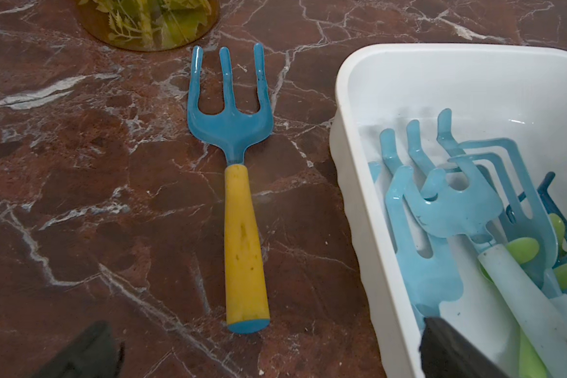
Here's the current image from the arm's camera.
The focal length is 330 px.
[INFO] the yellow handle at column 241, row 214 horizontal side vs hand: left
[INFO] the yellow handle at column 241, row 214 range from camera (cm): 22
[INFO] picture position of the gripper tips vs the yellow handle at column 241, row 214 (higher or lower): lower
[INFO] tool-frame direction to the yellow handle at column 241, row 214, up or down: down
